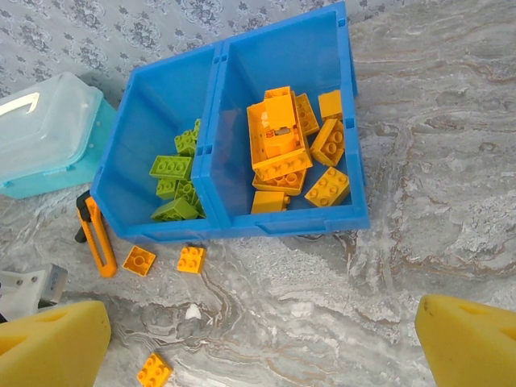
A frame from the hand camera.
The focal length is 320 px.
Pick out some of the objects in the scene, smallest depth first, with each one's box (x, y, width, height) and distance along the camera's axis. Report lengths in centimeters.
- orange toy brick: [305, 167, 45, 40]; 35.1 cm
- orange toy brick: [310, 119, 35, 48]; 37.4 cm
- orange toy brick: [252, 169, 55, 27]; 37.6 cm
- green toy brick: [152, 198, 46, 23]; 38.1 cm
- orange toy brick: [251, 191, 39, 23]; 38.3 cm
- blue plastic bin: [92, 2, 277, 241]; 39.6 cm
- orange toy brick: [177, 247, 29, 26]; 39.7 cm
- orange toy brick: [295, 94, 25, 41]; 40.1 cm
- orange toy brick: [318, 89, 25, 31]; 41.0 cm
- orange toy brick: [123, 246, 33, 31]; 42.5 cm
- green toy brick: [176, 181, 22, 25]; 43.6 cm
- green toy brick: [150, 156, 43, 24]; 43.8 cm
- green toy brick: [156, 178, 22, 22]; 44.6 cm
- teal plastic box: [0, 73, 116, 126]; 46.1 cm
- green toy brick: [174, 131, 23, 25]; 47.6 cm
- orange utility knife: [75, 190, 42, 87]; 48.2 cm

